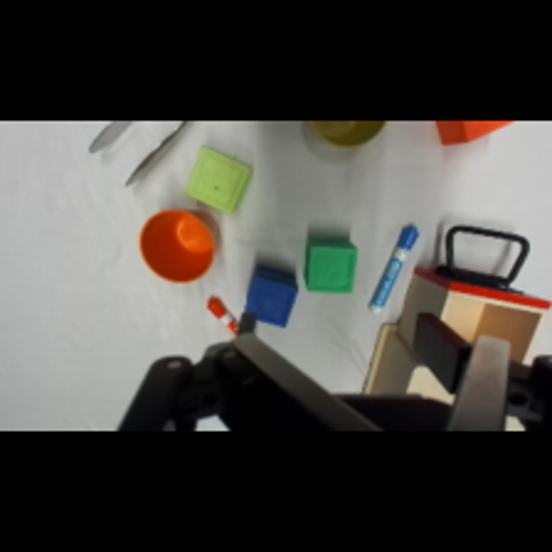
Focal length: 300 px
Input: Keeping the green cube at x=220, y=181 visible while masking the olive-yellow cup, from which side of the image should a card slide in: right or left?
Output: right
Input: If a laser dot intended for the green cube at x=220, y=181 fell on the olive-yellow cup, would the dot be off to the left or right of where it should be?
Output: right
Input: If the image is read out row by row starting from the top, is the olive-yellow cup reached after the blue cube at x=272, y=294?
Output: no
